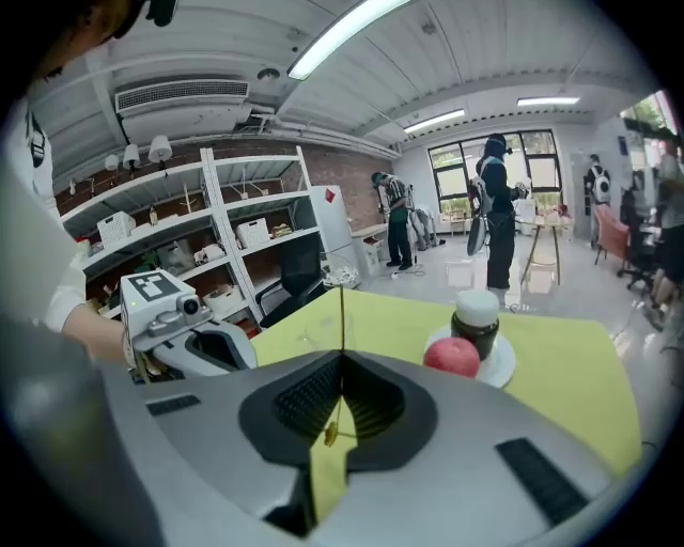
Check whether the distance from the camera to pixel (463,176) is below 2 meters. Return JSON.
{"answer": false}

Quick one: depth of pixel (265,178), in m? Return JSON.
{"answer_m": 1.728}

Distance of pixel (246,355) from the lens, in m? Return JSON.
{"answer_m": 0.126}

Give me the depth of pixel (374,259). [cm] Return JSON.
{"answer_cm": 265.5}

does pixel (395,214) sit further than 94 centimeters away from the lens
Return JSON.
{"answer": true}

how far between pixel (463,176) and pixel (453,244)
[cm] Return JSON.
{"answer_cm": 191.3}

